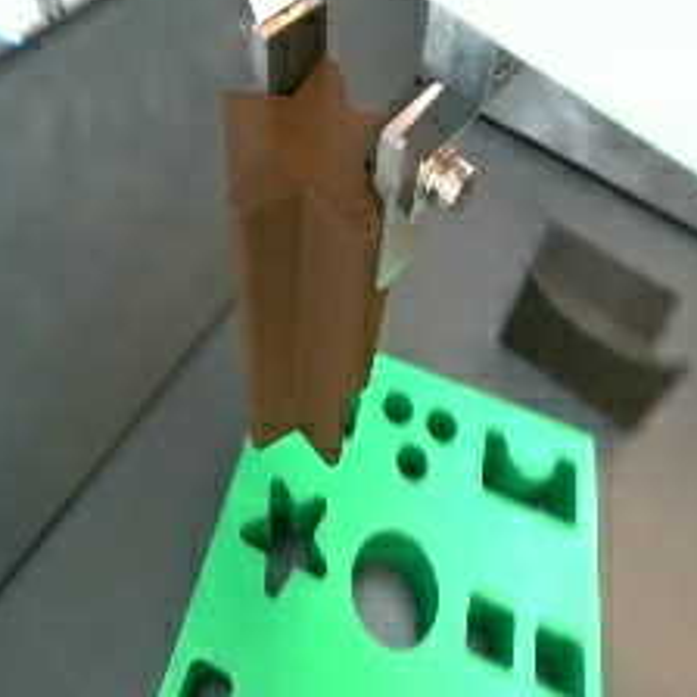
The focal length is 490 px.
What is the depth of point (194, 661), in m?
0.27
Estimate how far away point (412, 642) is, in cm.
31.6
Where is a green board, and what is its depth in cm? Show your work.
Pixel: (480, 505)
Endpoints: (219, 525), (595, 525)
Apparent span = 595 - 219 = 376 px
Physical span ≈ 24.1 cm
Distance = focal length · physical span / apparent span = 490 · 24.1 / 376 = 31.4 cm
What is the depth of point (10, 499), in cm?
33.1
